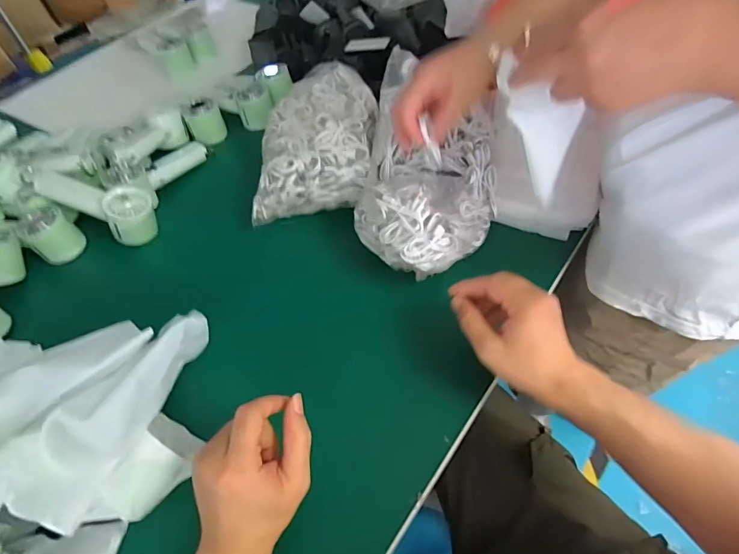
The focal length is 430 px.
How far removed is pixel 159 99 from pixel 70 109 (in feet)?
0.60

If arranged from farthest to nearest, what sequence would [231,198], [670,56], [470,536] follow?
[231,198]
[470,536]
[670,56]

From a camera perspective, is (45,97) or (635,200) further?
(45,97)

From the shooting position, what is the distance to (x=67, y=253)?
2.076ft

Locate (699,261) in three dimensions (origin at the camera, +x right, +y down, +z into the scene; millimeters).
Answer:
(331, -16, 430)

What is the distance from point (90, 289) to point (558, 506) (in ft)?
2.30

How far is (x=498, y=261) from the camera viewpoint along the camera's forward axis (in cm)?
59.0

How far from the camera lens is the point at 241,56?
96.6 cm

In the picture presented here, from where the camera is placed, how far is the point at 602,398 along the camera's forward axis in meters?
0.37

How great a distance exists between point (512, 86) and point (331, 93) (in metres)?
0.34

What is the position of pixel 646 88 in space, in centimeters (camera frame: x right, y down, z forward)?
(19.7, -13.5, 30.5)

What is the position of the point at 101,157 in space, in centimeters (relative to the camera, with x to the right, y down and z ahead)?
(-46.0, -20.6, 73.6)

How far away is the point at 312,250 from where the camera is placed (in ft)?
2.22

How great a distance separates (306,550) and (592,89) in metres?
0.53

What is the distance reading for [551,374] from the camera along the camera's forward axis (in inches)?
14.99

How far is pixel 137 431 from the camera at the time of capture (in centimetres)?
39.6

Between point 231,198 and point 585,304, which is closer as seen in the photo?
point 585,304

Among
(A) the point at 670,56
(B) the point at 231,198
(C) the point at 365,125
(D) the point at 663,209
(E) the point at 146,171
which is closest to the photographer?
(A) the point at 670,56

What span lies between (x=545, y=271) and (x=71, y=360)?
1.817 feet

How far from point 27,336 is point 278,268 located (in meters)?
0.35

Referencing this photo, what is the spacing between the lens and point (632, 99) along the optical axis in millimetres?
314

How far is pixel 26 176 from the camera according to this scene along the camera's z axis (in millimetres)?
630

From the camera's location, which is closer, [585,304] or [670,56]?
[670,56]
